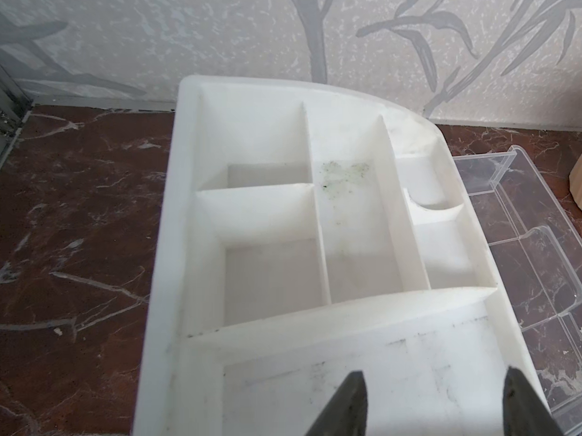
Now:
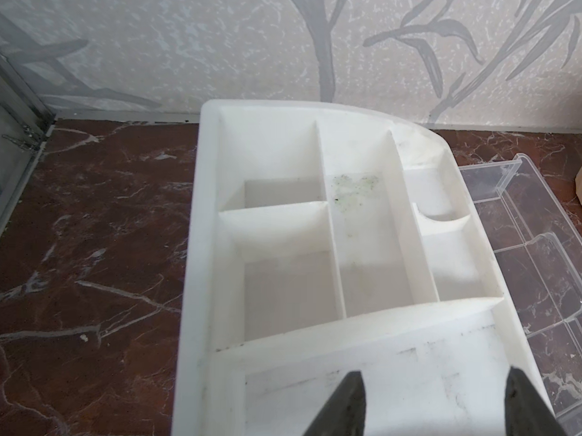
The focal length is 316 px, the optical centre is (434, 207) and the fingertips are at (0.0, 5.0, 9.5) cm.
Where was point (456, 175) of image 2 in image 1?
[450, 164]
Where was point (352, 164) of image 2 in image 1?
[341, 150]
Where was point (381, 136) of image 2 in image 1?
[372, 121]
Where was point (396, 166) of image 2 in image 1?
[388, 154]
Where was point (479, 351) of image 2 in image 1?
[471, 344]
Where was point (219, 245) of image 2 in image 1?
[195, 226]
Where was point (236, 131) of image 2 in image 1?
[217, 109]
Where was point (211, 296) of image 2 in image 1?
[184, 279]
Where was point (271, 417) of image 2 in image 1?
[251, 410]
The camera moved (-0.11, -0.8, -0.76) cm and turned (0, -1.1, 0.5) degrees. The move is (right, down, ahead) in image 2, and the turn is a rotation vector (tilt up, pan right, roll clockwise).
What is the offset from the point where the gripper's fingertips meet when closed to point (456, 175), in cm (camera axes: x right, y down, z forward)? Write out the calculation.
Match in image 1: (450, 164)
Lens distortion: small
With the camera's turn undone = (450, 164) rotated by (0, 1.1, -0.5) degrees = (456, 164)
Shift in y = 164 - 175 = -11 px
Pixels from centre = 164 - 207 = -43 px
Depth = (focal length * move down - pixels from centre * move ahead) / shift = (316 * (-0.8) - (-43) * (-0.76)) / (-11) = (-252.8 - 32.68) / (-11) = -285.48 / (-11) = 26.0 cm
Right of the camera ~ 1.8 cm
Down from the camera ~ -2.4 cm
Offset = (right, down, depth) - fingertips = (1.8, -2.4, 26.0) - (0.0, 5.0, 9.5) = (1.8, -7.4, 16.5) cm
Between the fingers? no
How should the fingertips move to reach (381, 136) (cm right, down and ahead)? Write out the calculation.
Match in image 1: (372, 121)
Lens distortion: small
With the camera's turn undone = (372, 121) rotated by (0, 1.1, -0.5) degrees = (378, 122)
Shift in y = 122 - 136 = -14 px
Pixels from centre = 122 - 207 = -85 px
Depth = (focal length * move down - pixels from centre * move ahead) / shift = (316 * (-0.8) - (-85) * (-0.76)) / (-14) = (-252.8 - 64.6) / (-14) = -317.4 / (-14) = 22.7 cm
Right of the camera ~ -3.8 cm
Down from the camera ~ -4.7 cm
Offset = (right, down, depth) - fingertips = (-3.8, -4.7, 22.7) - (0.0, 5.0, 9.5) = (-3.8, -9.7, 13.2) cm
Between the fingers? no
